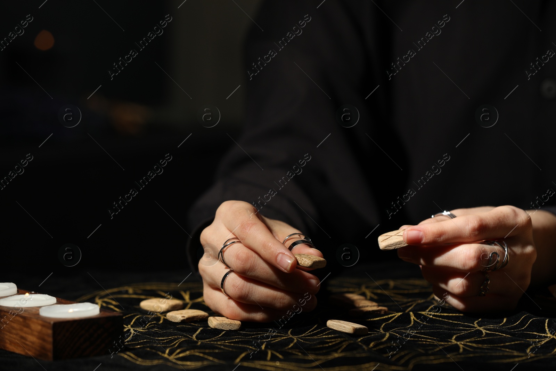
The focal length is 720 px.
true length of the white tea light candle at (70, 310): 3.8 centimetres
depth reading for the white tea light candle at (70, 310): 44.8 centimetres
